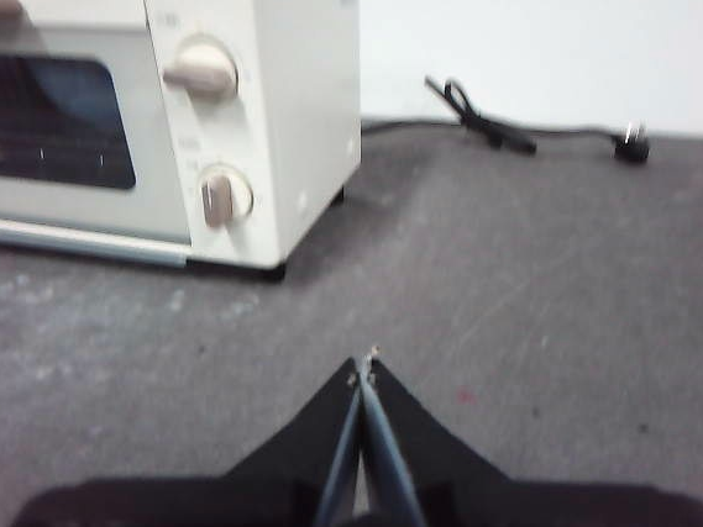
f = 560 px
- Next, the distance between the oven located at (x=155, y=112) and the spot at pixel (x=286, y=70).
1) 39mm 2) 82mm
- 2
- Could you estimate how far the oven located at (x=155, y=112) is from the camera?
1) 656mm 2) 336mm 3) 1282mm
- 2
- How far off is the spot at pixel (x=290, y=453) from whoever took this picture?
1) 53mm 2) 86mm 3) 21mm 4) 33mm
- 2
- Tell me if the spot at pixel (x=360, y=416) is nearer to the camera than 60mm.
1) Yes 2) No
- 2
